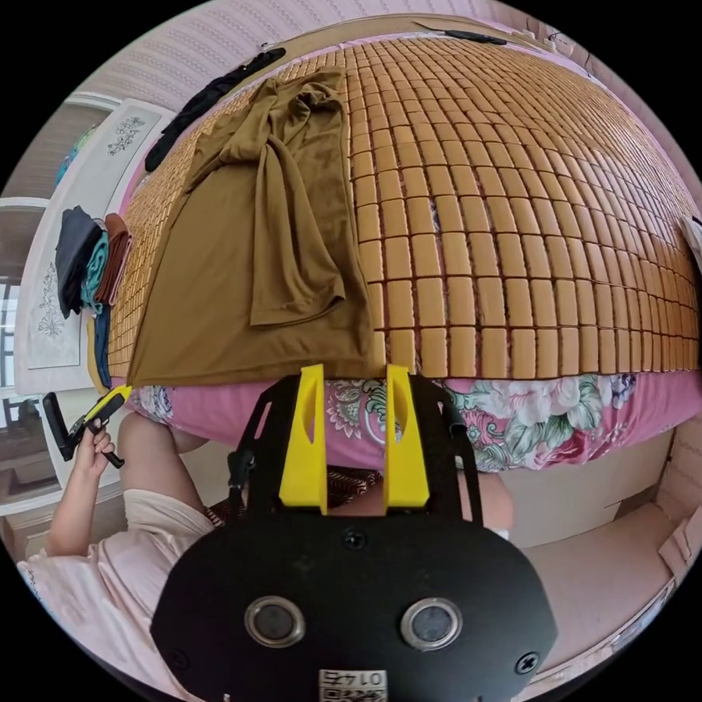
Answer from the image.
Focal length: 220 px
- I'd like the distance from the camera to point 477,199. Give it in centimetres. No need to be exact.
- Point 477,199 sits about 15 centimetres away.
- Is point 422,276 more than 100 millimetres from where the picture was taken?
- Yep
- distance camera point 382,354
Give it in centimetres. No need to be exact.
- It's 17 centimetres away.
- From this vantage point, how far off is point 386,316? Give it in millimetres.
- Depth: 174 millimetres.
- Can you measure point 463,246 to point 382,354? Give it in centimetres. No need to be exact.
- Just about 11 centimetres.
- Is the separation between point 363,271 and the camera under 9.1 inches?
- Yep
